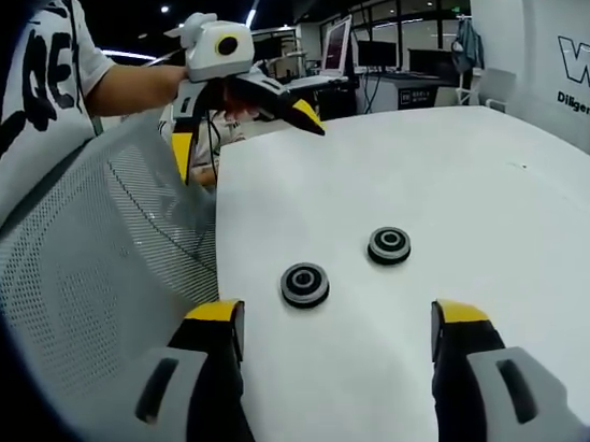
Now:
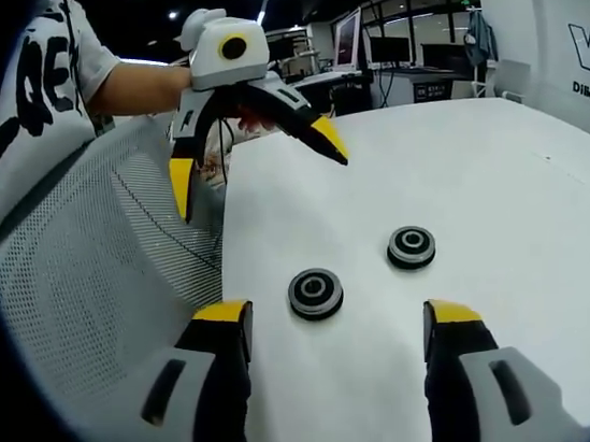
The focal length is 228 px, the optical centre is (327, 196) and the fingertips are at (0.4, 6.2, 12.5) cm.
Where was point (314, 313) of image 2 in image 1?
[304, 302]
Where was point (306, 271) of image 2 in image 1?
[297, 265]
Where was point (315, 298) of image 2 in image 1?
[305, 288]
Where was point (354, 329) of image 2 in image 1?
[339, 318]
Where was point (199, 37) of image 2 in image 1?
[197, 36]
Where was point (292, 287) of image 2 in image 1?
[284, 278]
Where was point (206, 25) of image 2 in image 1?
[204, 26]
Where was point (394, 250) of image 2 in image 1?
[374, 247]
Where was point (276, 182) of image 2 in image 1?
[263, 181]
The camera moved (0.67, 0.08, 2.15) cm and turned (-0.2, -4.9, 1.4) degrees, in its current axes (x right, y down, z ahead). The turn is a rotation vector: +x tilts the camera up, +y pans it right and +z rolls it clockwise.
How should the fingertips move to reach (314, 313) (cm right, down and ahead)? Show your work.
In image 1: (304, 302)
Lens distortion: too large to triangulate
Depth ≈ 14.9 cm
Right of the camera ≈ -0.9 cm
Down from the camera ≈ 8.5 cm
From the fingertips = (right, down, depth) - fingertips = (-0.9, 8.5, 14.9) - (0.4, 6.2, 12.5) = (-1.3, 2.3, 2.4) cm
Between the fingers? no
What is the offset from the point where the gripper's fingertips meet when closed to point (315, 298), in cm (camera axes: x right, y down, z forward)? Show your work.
In image 1: (305, 288)
Lens distortion: too large to triangulate
Depth ≈ 15.6 cm
Right of the camera ≈ -0.9 cm
Down from the camera ≈ 7.5 cm
From the fingertips = (right, down, depth) - fingertips = (-0.9, 7.5, 15.6) - (0.4, 6.2, 12.5) = (-1.3, 1.3, 3.1) cm
Between the fingers? no
